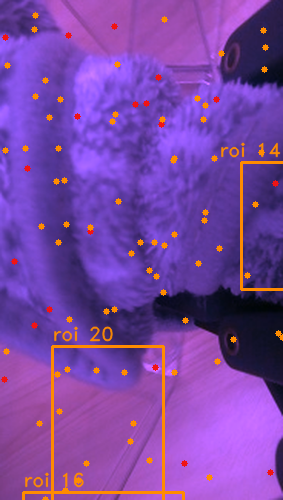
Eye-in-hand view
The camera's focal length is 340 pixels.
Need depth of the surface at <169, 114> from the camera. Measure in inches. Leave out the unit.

2.6

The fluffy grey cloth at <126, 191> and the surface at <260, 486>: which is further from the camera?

surface at <260, 486>

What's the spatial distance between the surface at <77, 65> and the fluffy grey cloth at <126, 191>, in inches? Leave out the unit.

1.1

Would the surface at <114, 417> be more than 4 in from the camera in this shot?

Yes.

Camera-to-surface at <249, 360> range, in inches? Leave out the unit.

2.7

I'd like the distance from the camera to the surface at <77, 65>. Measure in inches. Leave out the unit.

2.7

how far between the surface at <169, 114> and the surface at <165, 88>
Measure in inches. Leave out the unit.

0.2

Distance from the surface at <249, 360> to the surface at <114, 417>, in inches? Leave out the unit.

5.8

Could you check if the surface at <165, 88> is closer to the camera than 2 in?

No.

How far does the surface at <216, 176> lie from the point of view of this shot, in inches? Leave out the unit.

2.4

